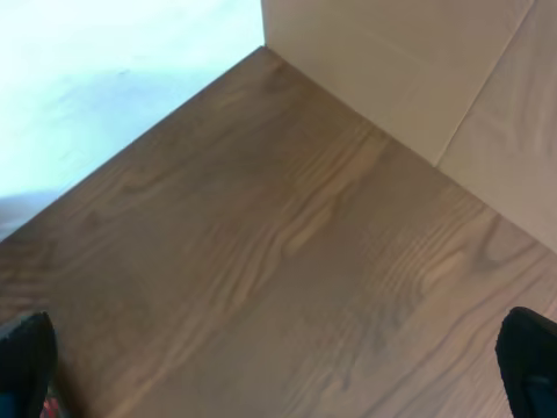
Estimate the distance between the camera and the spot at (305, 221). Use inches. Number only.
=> 23.4
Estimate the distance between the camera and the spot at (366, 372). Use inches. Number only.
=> 19.7
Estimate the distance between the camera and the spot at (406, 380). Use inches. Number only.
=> 19.4
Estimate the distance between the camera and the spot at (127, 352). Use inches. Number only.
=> 20.8
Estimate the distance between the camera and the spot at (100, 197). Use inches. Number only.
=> 25.0
